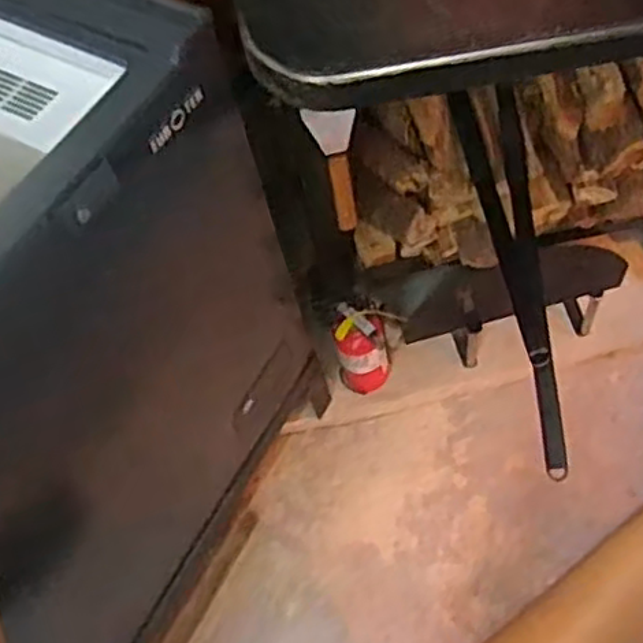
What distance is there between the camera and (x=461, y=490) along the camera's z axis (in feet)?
5.303

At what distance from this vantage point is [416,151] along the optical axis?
1.286 meters

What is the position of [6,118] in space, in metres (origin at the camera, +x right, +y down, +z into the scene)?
(-0.322, -0.215, 0.922)

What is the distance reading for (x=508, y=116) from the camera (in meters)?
1.266

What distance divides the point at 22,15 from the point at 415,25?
539 millimetres

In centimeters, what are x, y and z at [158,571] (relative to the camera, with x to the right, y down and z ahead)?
(-27.2, 43.1, 152.6)

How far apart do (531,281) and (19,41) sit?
70.6cm

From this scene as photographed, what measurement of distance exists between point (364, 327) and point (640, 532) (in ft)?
3.212

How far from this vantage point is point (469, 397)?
1.667 meters

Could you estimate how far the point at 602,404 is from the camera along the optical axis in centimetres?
161.5

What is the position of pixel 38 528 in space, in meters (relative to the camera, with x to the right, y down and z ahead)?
(-0.449, 0.335, 1.461)

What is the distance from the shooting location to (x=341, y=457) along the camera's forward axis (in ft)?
5.434

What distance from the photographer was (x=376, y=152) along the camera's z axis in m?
1.297

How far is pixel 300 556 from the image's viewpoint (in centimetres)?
156.5

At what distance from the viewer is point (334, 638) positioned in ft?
4.938

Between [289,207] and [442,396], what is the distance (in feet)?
1.707

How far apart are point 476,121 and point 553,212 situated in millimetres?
254

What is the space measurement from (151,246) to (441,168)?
21.24 inches
